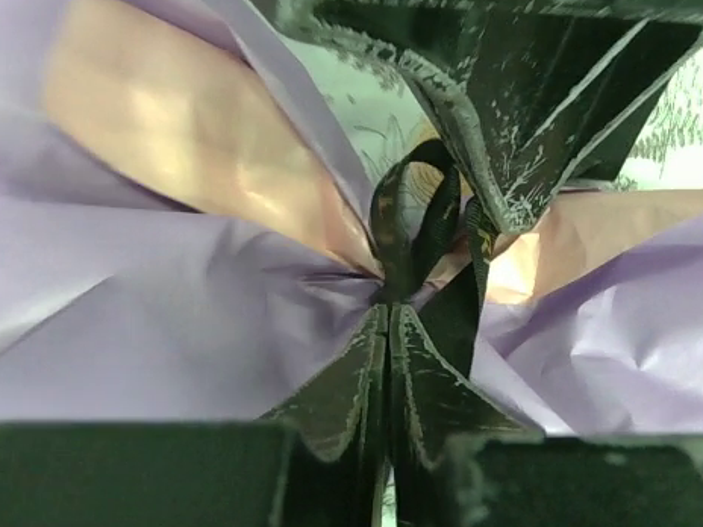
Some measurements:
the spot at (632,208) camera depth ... 15.9 centimetres
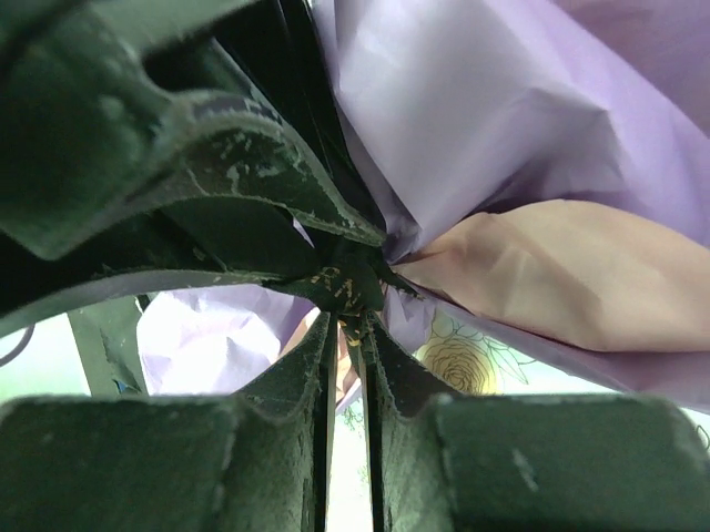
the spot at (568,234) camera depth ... 10.7 centimetres
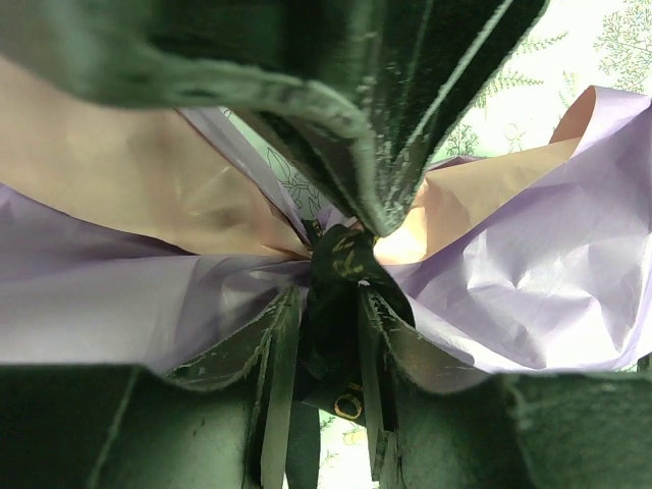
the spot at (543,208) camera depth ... 15.1 centimetres
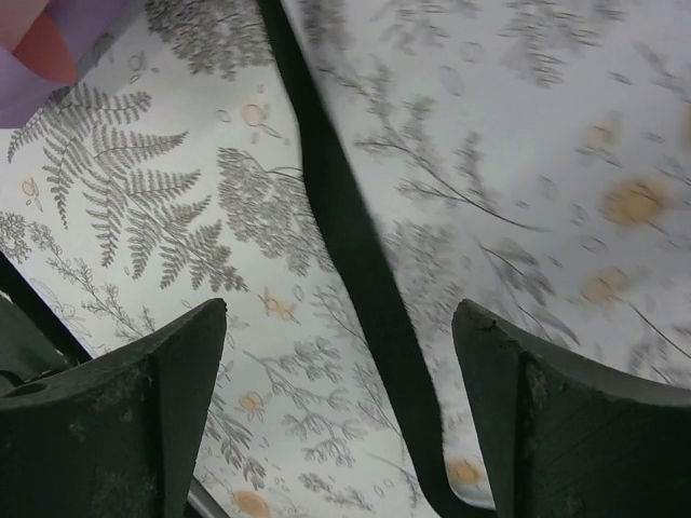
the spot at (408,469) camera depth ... 25.6 centimetres
